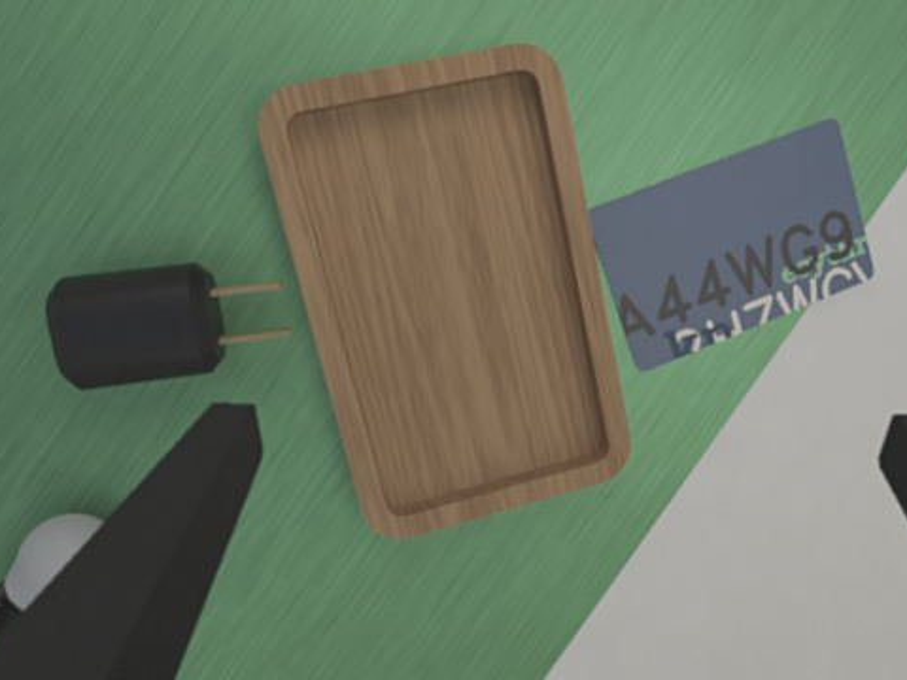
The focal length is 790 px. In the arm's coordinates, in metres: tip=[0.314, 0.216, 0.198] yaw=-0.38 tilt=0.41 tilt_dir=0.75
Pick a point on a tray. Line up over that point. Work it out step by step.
Tray: pixel (450, 284)
Spot straight below the gripper: (471, 314)
Offset right in the picture ≈ -0.006 m
Offset up in the picture ≈ 0.009 m
Picture right, in the arm's axes = (cos(yaw), sin(yaw)) = (cos(-0.38), sin(-0.38)) = (0.929, -0.371)
Picture up, in the arm's axes = (-sin(yaw), cos(yaw)) = (0.371, 0.929)
Move = offset right × picture right + offset up × picture up = -0.006 × (0.929, -0.371) + 0.009 × (0.371, 0.929) = (-0.002, 0.011) m
Target = tip + move = (0.314, 0.216) + (-0.002, 0.011) = (0.312, 0.227) m
Length of the move = √((-0.002)² + 0.011²) = 0.011 m
Lined up already (within 0.02 m)? 0.011 < 0.02, so yes
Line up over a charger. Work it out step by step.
Charger: pixel (142, 325)
Spot straight below the gripper: (471, 314)
Offset right in the picture ≈ -0.083 m
Offset up in the picture ≈ 0.001 m
Picture right, in the arm's axes = (cos(yaw), sin(yaw)) = (cos(-0.38), sin(-0.38)) = (0.929, -0.371)
Picture up, in the arm's axes = (-sin(yaw), cos(yaw)) = (0.371, 0.929)
Move = offset right × picture right + offset up × picture up = -0.083 × (0.929, -0.371) + 0.001 × (0.371, 0.929) = (-0.077, 0.032) m
Target = tip + move = (0.314, 0.216) + (-0.077, 0.032) = (0.237, 0.248) m
Length of the move = √((-0.077)² + 0.032²) = 0.083 m
Lined up already (within 0.02 m)? 0.083 ≥ 0.02, so no
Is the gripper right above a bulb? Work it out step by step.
Bulb: pixel (31, 571)
Spot straight below the gripper: (471, 314)
Offset right in the picture ≈ -0.113 m
Offset up in the picture ≈ -0.061 m
Picture right, in the arm's axes = (cos(yaw), sin(yaw)) = (cos(-0.38), sin(-0.38)) = (0.929, -0.371)
Picture up, in the arm's axes = (-sin(yaw), cos(yaw)) = (0.371, 0.929)
Move = offset right × picture right + offset up × picture up = -0.113 × (0.929, -0.371) + (-0.061) × (0.371, 0.929) = (-0.128, -0.015) m
Target = tip + move = (0.314, 0.216) + (-0.128, -0.015) = (0.186, 0.201) m
Length of the move = √((-0.128)² + (-0.015)²) = 0.129 m
Lined up (within 0.02 m)? 0.129 ≥ 0.02, so no
